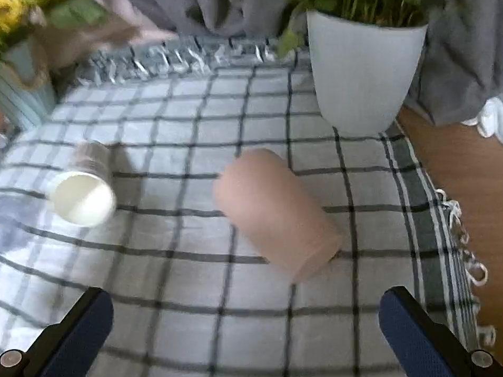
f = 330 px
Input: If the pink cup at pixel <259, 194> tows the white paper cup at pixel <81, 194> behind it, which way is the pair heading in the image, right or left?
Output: right
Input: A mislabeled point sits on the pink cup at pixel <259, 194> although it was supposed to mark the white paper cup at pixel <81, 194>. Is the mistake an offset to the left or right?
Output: right
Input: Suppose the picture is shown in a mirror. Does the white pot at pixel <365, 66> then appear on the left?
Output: yes
